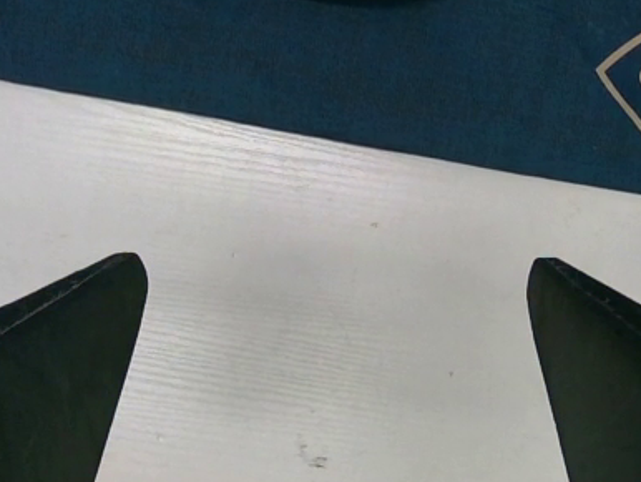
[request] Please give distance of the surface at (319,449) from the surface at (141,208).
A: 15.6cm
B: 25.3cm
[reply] A
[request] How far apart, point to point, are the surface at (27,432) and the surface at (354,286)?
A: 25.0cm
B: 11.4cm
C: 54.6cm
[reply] A
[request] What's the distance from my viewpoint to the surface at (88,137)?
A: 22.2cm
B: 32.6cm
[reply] B
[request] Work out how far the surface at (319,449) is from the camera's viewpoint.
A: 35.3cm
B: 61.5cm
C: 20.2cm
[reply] A
